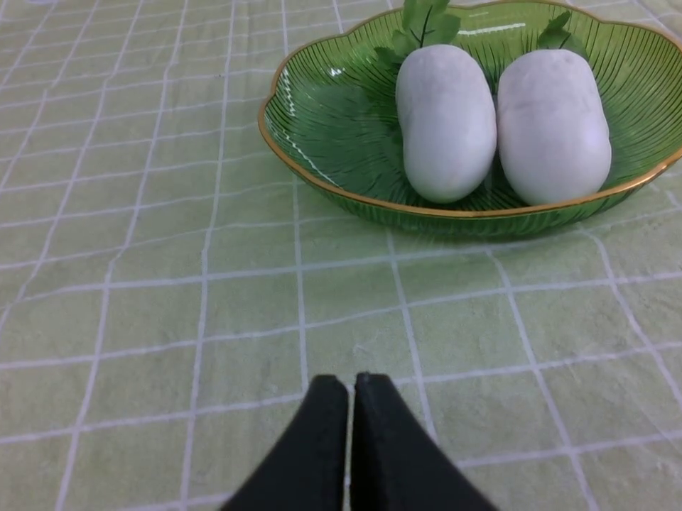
Tell me the distance from the viewpoint to the spot at pixel x=572, y=265. (Unit: cm)
30.7

Guess how far the spot at pixel x=168, y=167 is from the lens. (Unit: cm)
41.0

Can you tell me which is farther away, the spot at pixel x=563, y=254 or the spot at pixel x=332, y=411?
spot at pixel x=563, y=254

distance from the spot at pixel x=287, y=128 to the spot at pixel x=264, y=184? (Unit: cm)
3.9

please estimate depth for the spot at pixel x=287, y=128
(Unit: cm)
39.3

depth from camera for the spot at pixel x=394, y=177
(Unit: cm)
37.5

Is the gap between the camera and the spot at pixel x=264, y=184 smaller than 70 centimeters?
Yep

Give me the direct distance from the spot at pixel x=168, y=167 to the spot at pixel x=332, y=411. (Unit: cm)
33.9

